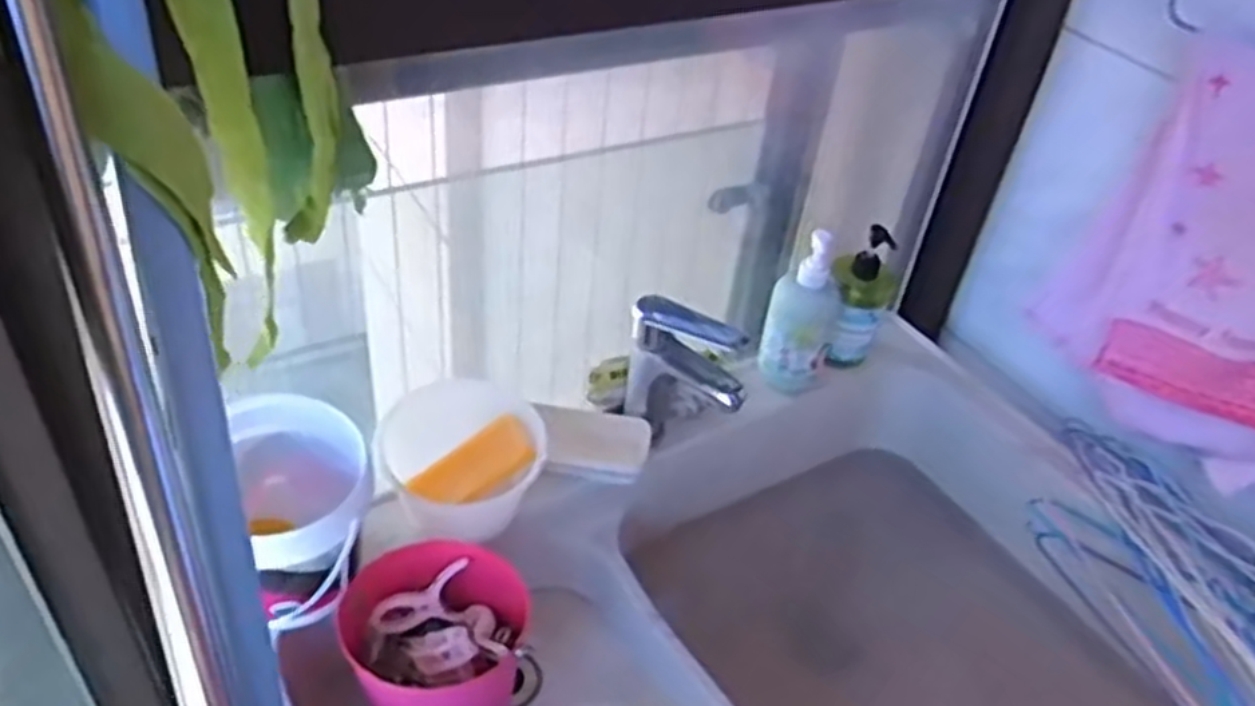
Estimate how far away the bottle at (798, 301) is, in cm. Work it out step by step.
Endpoints: (830, 232), (774, 388)
Actual size ≈ 18.1 cm
Size in pixels = √((830 − 774)² + (388 − 232)²) = 166 px
Focal length ≈ 940 px
Depth = focal length × actual size ÷ size in pixels = 940 × 18.1 ÷ 166 = 102.5 cm
